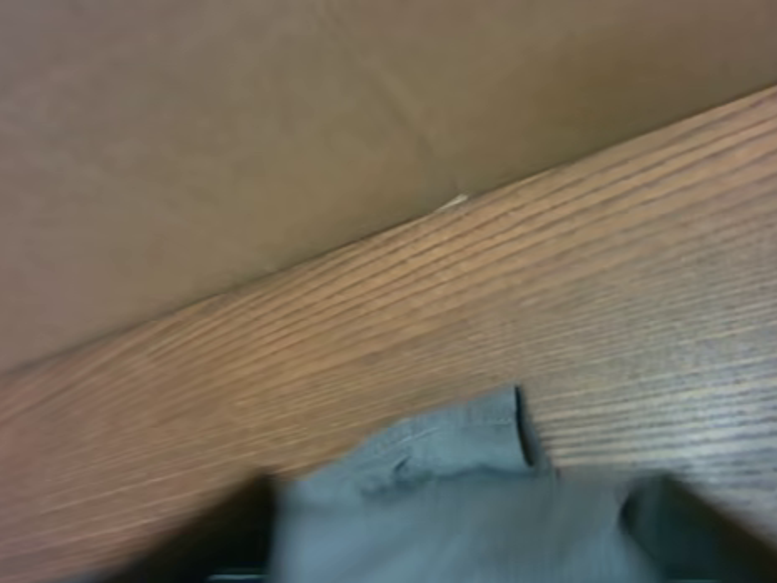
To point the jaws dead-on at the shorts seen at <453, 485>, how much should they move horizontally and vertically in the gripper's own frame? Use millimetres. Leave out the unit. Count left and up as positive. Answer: [5, -110]
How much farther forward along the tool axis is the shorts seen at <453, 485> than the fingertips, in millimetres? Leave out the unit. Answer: 118
